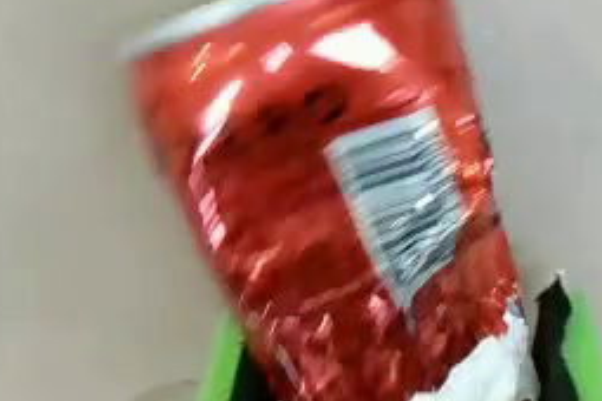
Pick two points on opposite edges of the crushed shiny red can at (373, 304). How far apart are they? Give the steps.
Physical span: about 4.3 cm
Opposite edges: (245, 338), (514, 268)
Span in the image = sqrt((514 - 245)^2 + (338 - 268)^2) = 278 px
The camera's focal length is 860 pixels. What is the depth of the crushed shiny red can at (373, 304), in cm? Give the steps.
Depth = focal length * physical span / span in the image = 860 * 4.3 / 278 = 13.3 cm
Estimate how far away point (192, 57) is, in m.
0.120
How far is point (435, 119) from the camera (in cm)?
12.5
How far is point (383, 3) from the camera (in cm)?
12.3
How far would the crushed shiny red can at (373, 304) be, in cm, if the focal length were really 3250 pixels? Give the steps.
Depth = focal length * physical span / span in the image = 3250 * 4.3 / 278 = 50.3 cm
